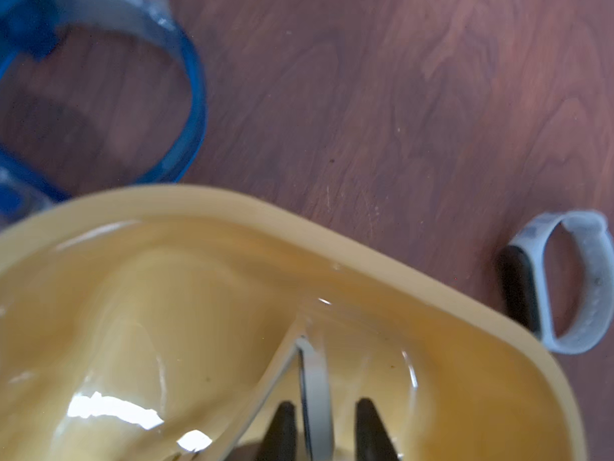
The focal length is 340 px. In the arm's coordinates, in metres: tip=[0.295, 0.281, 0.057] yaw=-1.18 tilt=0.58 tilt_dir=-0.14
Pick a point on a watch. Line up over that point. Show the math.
Watch: pixel (316, 391)
Spot straight below the gripper: (330, 422)
Gap right in the image ≈ -0.006 m
Gap up in the image ≈ 0.010 m
Image right, in the arm's axes = (cos(yaw), sin(yaw)) = (cos(-1.18), sin(-1.18)) = (0.381, -0.925)
Image up, in the arm's axes = (-sin(yaw), cos(yaw)) = (0.925, 0.381)
Move = gap right × image right + gap up × image up = -0.006 × (0.381, -0.925) + 0.010 × (0.925, 0.381) = (0.007, 0.009) m
Target = tip + move = (0.295, 0.281) + (0.007, 0.009) = (0.302, 0.290) m
Length of the move = √(0.007² + 0.009²) = 0.011 m
Lined up before the move (within 0.02 m)? 0.011 < 0.02, so yes
